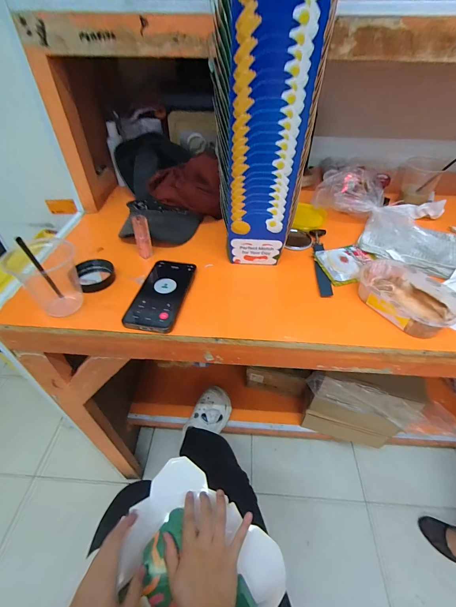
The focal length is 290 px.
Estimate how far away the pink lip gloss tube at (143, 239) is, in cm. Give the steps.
Edges: (138, 215), (146, 259)
Actual size ≈ 8.5 cm
Size in the image = √((146 − 138)² + (259 − 215)²) = 45 px
Depth = focal length × actual size / size in the image = 290 × 8.5 / 45 = 54.8 cm
